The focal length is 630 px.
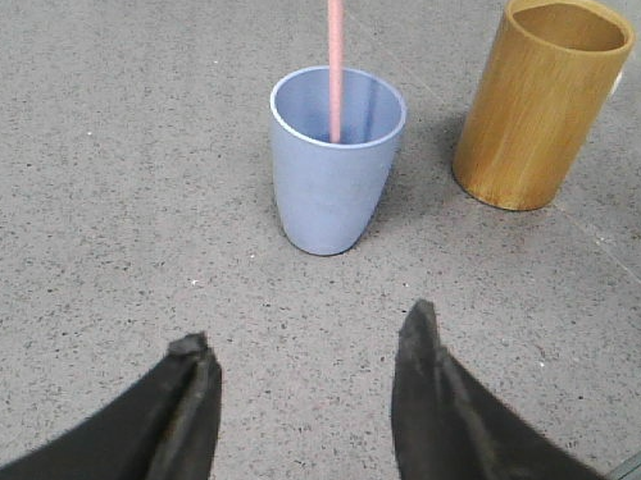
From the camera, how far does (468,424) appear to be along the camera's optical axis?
0.088 m

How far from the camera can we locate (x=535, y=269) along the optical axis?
431 millimetres

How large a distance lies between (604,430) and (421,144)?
0.256 metres

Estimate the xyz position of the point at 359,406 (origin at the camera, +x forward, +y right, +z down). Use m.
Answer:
(0.351, 0.022, 0.093)

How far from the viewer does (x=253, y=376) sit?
35.8cm

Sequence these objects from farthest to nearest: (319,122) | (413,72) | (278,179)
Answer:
(413,72)
(319,122)
(278,179)

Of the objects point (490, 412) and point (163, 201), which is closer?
point (490, 412)

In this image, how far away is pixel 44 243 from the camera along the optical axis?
0.409 m

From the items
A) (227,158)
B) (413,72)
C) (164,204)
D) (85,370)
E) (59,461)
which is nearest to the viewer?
(59,461)

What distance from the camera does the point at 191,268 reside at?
0.406 metres

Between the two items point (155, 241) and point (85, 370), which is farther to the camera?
point (155, 241)

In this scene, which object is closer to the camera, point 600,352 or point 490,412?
point 490,412

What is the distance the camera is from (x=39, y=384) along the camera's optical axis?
34.3 cm

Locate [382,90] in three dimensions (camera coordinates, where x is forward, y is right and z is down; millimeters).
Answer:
(379, 37, -90)

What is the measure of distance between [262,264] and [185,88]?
0.205 metres

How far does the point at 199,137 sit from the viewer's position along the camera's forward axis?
49.5cm

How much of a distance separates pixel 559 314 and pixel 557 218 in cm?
9.1

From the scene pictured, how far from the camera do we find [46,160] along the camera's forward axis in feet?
1.513

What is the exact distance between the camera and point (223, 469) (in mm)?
321

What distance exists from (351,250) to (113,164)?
18.9 centimetres

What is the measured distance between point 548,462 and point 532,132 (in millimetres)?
370

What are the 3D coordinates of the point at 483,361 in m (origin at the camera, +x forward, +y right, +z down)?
(0.378, 0.098, 0.073)

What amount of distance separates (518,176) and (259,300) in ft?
0.664
